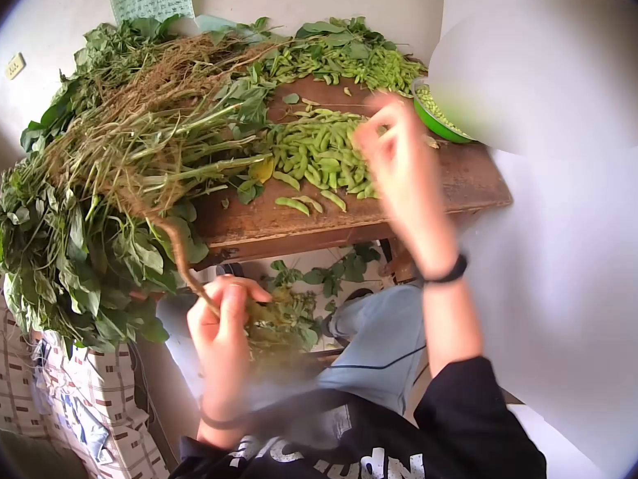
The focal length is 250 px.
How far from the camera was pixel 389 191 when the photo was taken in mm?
232

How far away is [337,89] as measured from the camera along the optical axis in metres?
0.517

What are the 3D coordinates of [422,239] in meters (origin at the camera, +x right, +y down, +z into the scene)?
(0.101, 0.000, 0.232)

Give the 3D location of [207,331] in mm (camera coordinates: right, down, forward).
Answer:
(-97, 80, 192)

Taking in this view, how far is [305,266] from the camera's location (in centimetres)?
118.9

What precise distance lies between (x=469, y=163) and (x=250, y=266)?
97.7 centimetres

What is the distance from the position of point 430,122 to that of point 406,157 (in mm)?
369

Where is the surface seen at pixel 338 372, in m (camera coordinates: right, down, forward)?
(0.043, 0.301, 0.516)

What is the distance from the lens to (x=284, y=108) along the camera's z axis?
465mm

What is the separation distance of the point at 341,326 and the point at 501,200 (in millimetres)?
712

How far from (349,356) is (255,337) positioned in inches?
14.76

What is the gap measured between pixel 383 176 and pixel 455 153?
0.384 metres

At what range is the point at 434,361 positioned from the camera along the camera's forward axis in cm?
31.6

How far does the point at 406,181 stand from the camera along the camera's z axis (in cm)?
22.0

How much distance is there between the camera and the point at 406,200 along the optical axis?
0.740 feet

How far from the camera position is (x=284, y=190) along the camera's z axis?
0.397m

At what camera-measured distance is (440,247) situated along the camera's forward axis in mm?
230

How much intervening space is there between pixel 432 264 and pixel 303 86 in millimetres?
486
